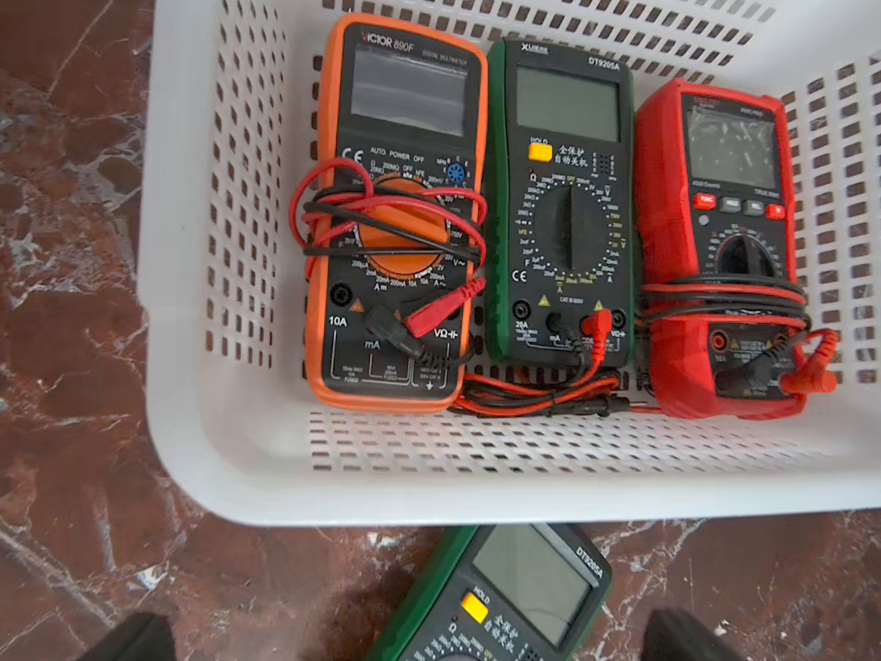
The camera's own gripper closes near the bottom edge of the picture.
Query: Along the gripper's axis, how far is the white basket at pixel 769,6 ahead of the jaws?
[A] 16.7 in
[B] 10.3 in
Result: [B] 10.3 in
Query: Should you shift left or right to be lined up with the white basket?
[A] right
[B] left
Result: [A] right
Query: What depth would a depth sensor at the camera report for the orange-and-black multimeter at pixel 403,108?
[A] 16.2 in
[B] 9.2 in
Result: [B] 9.2 in
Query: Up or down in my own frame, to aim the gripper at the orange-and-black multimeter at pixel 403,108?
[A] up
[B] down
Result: [A] up
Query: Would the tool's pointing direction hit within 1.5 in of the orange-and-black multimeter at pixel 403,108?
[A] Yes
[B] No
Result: [B] No
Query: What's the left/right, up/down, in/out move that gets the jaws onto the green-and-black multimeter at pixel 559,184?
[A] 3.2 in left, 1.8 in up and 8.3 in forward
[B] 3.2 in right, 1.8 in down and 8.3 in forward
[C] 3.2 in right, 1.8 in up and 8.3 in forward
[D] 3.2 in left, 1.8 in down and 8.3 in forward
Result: [C] 3.2 in right, 1.8 in up and 8.3 in forward
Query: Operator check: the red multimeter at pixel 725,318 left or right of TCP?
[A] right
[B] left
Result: [A] right
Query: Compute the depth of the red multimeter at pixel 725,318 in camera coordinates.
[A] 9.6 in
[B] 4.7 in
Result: [A] 9.6 in
